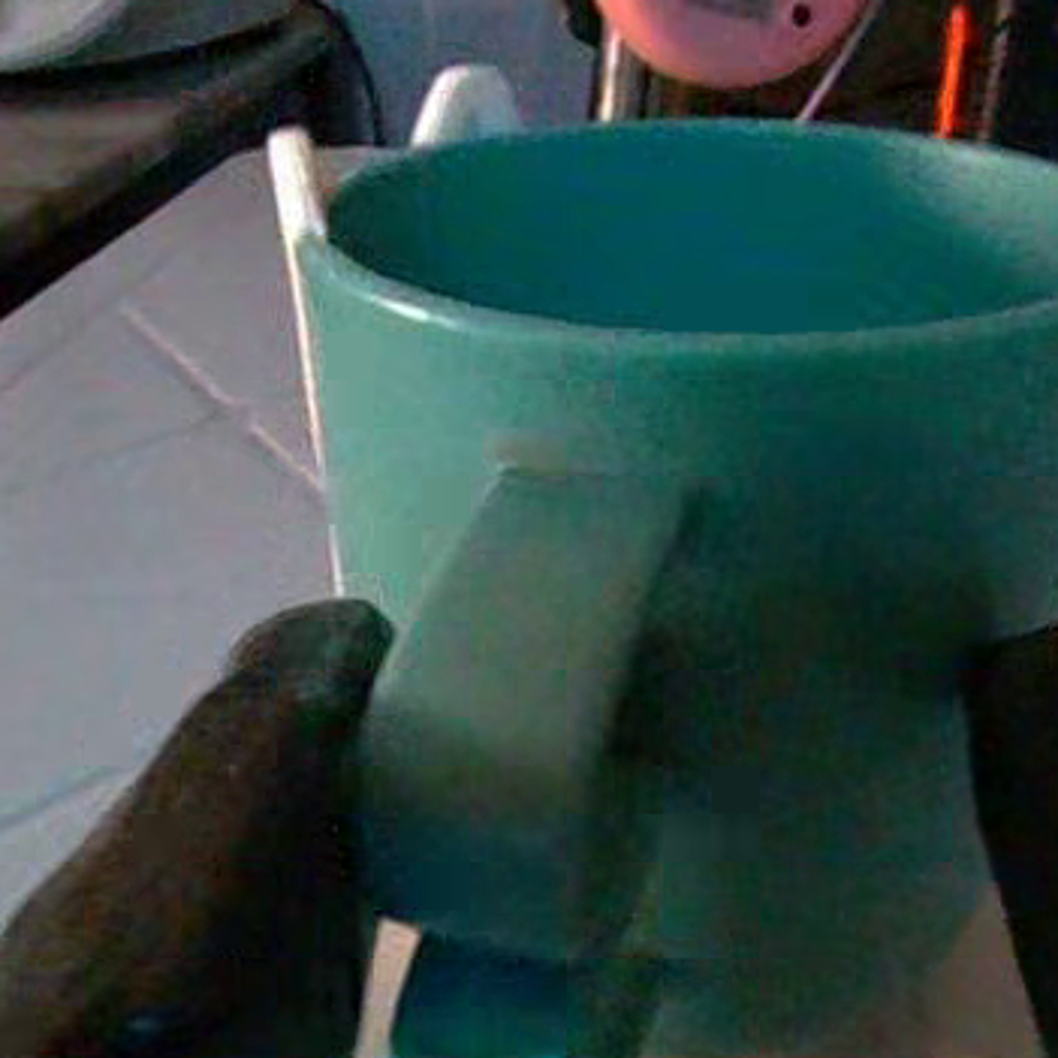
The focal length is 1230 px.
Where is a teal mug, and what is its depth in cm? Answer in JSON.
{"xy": [718, 423], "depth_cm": 8.4}
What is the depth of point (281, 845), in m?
0.070
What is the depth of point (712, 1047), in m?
0.134
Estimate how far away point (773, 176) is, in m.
0.152
